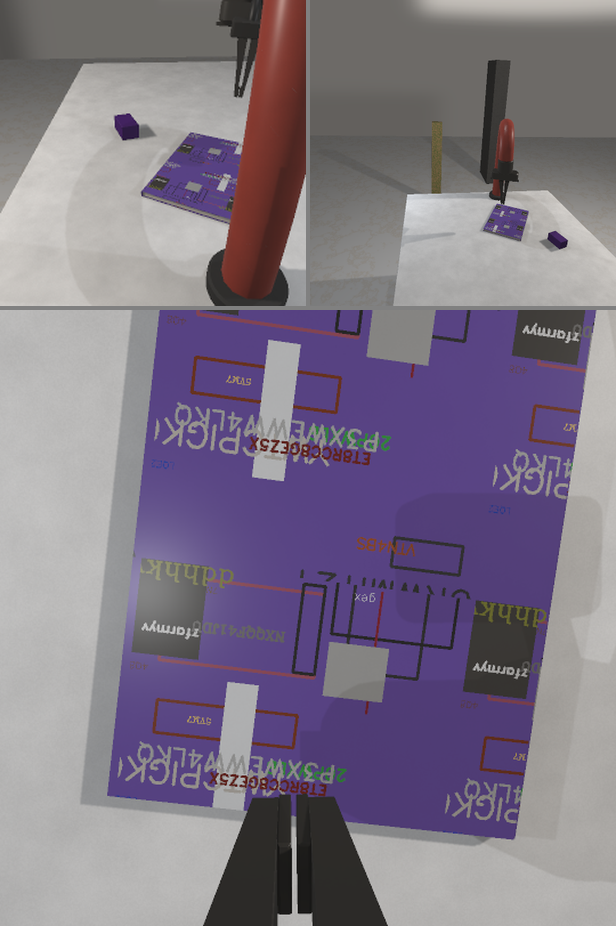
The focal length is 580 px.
Straight-line distance, the spot at (7, 535) to the book @ (348, 560): 5.4 inches.
Straight-line distance, the spot at (17, 693) to the spot at (420, 436): 7.5 inches.
Straight-line distance, the spot at (271, 711) to the spot at (126, 342): 6.1 inches.
Straight-line distance, the spot at (577, 714) to the spot at (571, 908): 3.3 inches.
